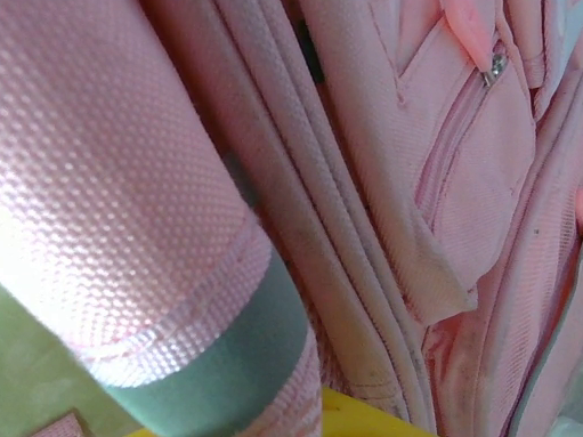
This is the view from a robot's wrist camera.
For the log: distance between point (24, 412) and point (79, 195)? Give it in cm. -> ~14.9 centimetres
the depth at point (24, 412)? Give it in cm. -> ~15.5 centimetres
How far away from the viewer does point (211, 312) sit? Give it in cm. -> ~5.4 centimetres
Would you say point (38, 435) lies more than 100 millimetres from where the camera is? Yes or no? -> Yes
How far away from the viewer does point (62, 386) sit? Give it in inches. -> ~6.4 inches
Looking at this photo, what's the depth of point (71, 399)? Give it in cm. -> ~16.5 centimetres
